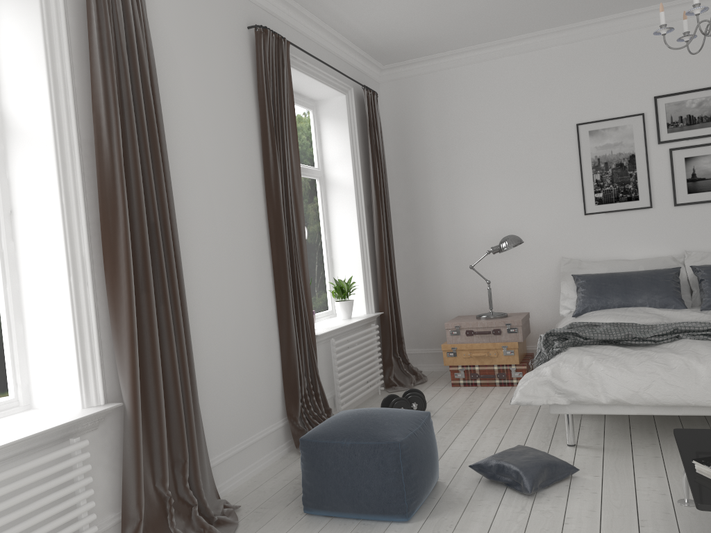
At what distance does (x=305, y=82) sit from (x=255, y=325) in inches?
85.9

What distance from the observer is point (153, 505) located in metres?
2.62

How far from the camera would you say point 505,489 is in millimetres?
2987

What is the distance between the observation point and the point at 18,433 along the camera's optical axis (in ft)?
7.19

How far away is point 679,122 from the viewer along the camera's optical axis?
5.14m

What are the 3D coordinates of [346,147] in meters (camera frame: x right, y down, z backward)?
(-0.08, -1.05, -5.42)

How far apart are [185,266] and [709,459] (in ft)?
7.96

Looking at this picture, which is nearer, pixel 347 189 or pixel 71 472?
pixel 71 472

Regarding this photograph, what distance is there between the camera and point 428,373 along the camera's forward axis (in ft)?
19.5

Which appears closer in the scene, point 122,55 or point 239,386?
point 122,55

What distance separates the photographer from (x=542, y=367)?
356cm

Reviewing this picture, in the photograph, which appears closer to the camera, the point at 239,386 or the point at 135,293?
the point at 135,293

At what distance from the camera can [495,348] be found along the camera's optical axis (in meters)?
5.11

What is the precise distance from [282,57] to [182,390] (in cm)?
236

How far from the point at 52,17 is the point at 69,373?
1.46 metres

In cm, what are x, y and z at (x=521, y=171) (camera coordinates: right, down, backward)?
(152, -88, -566)

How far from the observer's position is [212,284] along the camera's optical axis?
3.34 metres

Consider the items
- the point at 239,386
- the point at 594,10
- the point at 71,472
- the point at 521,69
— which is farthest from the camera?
the point at 521,69

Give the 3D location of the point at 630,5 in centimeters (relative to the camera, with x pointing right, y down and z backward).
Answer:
(226, -214, -505)

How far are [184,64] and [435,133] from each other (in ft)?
10.4

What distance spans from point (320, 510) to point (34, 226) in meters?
1.77

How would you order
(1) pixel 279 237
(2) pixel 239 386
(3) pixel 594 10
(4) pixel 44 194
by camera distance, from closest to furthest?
(4) pixel 44 194, (2) pixel 239 386, (1) pixel 279 237, (3) pixel 594 10

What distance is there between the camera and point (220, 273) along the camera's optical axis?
341 cm
